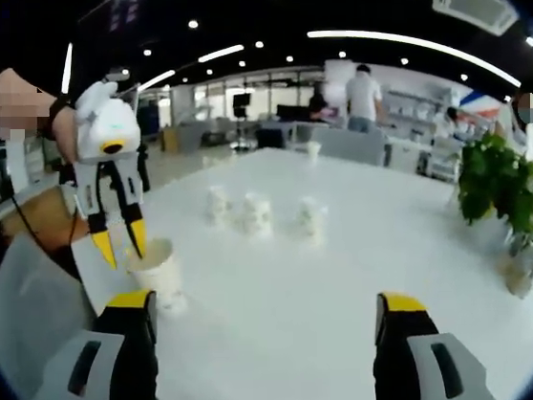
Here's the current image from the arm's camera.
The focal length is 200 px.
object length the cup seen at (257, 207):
8 cm
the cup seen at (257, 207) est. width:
5 cm
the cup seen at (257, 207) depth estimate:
39 cm
